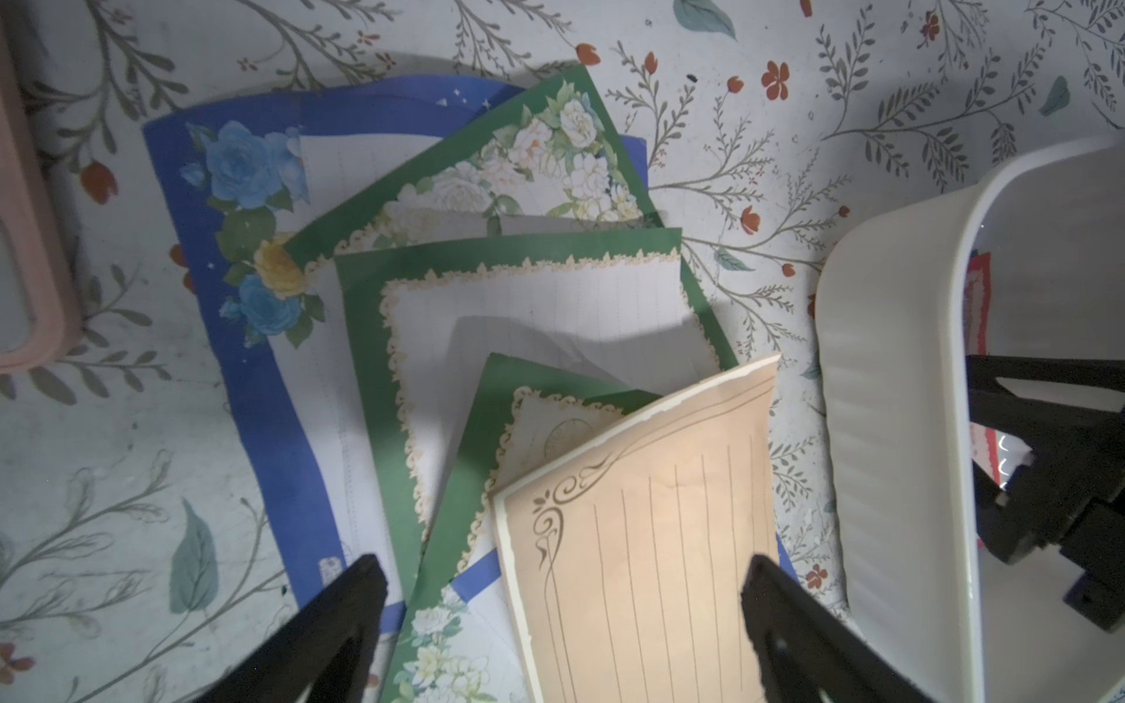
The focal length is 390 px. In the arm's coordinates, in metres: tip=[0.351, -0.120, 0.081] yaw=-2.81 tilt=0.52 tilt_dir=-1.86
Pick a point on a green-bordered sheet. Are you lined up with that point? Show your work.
Green-bordered sheet: at (541, 408)
Where the gripper would land: (526, 506)
Offset right in the picture: about 0.006 m
Offset up in the picture: about 0.030 m
Picture right, in the arm's axes = (cos(yaw), sin(yaw)) = (cos(-2.81), sin(-2.81)) = (-0.946, -0.326)
Picture up, in the arm's axes = (-sin(yaw), cos(yaw)) = (0.326, -0.946)
Move = offset right * picture right + offset up * picture up = 0.006 * (-0.946, -0.326) + 0.030 * (0.326, -0.946) = (0.004, -0.030) m
Target = tip + move = (0.351, -0.120) + (0.004, -0.030) = (0.355, -0.150) m
Distance to move = sqrt(0.004^2 + (-0.030)^2) = 0.030 m
Lined up (within 0.02 m)? 0.030 >= 0.02, so no
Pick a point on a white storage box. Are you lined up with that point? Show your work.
White storage box: at (967, 621)
Where the gripper would land: (526, 506)
Offset right in the picture: about 0.157 m
Offset up in the picture: about -0.046 m
Picture right, in the arm's axes = (cos(yaw), sin(yaw)) = (cos(-2.81), sin(-2.81)) = (-0.946, -0.326)
Picture up, in the arm's axes = (-sin(yaw), cos(yaw)) = (0.326, -0.946)
Move = offset right * picture right + offset up * picture up = 0.157 * (-0.946, -0.326) + (-0.046) * (0.326, -0.946) = (-0.164, -0.008) m
Target = tip + move = (0.351, -0.120) + (-0.164, -0.008) = (0.187, -0.128) m
Distance to move = sqrt((-0.164)^2 + (-0.008)^2) = 0.164 m
Lined up (within 0.02 m)? 0.164 >= 0.02, so no
